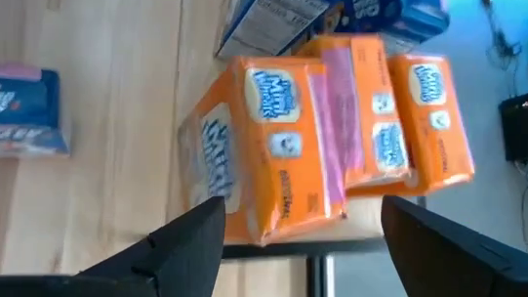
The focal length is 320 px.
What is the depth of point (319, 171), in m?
0.13
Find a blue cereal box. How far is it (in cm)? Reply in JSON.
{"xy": [14, 125], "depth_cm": 20.7}
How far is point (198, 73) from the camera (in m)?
0.24
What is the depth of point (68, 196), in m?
0.31
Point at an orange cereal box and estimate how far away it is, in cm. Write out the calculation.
Position in the image: (370, 142)
Endpoints: (337, 34), (371, 185)
Size in the image = sqrt((371 - 337)^2 + (185 - 34)^2) = 155 px
True size: about 7.0 cm
Distance from the camera = focal length * true size / size in the image = 320 * 7.0 / 155 = 14.5 cm
